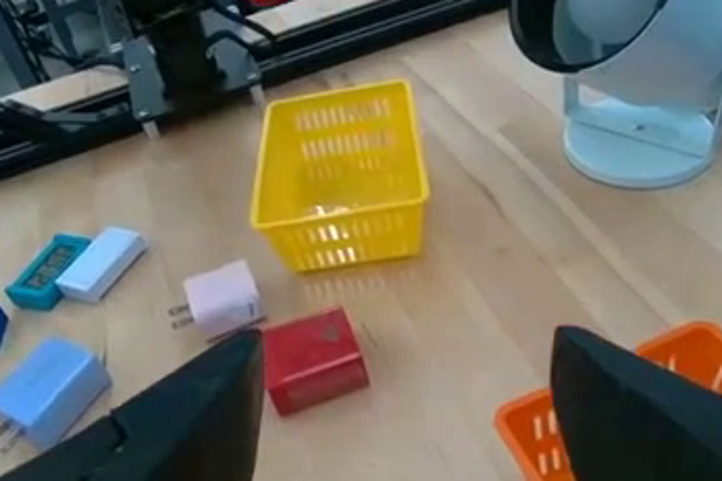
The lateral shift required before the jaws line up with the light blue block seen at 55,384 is 18.4 centimetres to the left.
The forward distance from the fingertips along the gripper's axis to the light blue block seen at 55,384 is 24.4 centimetres.
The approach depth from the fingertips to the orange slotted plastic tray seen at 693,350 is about 17.2 centimetres.
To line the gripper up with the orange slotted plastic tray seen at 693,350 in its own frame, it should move 14.4 centimetres to the right and 9.6 centimetres down.
